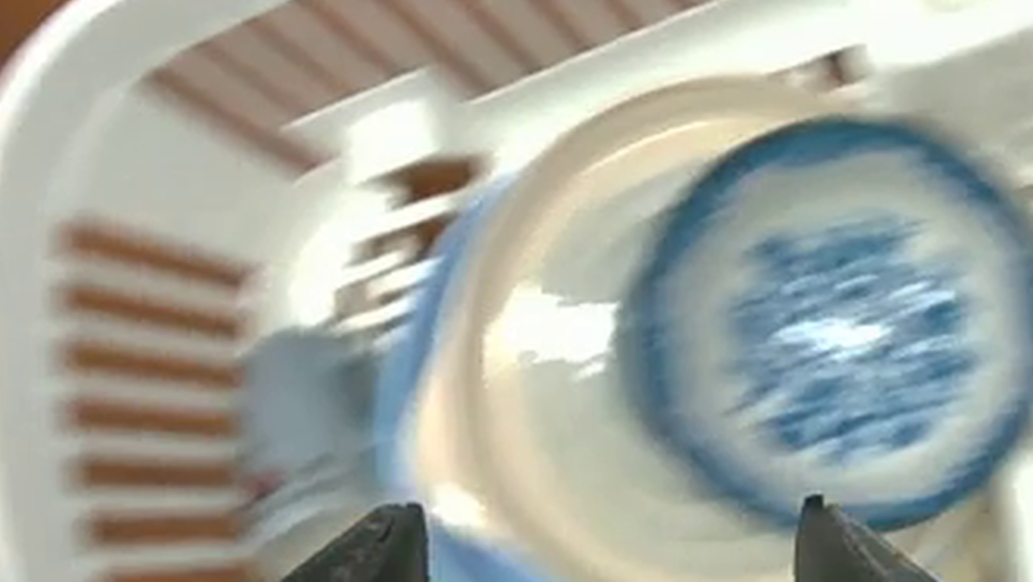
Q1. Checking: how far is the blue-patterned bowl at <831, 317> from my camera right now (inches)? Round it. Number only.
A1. 15

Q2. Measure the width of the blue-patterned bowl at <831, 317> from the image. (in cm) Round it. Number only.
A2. 12

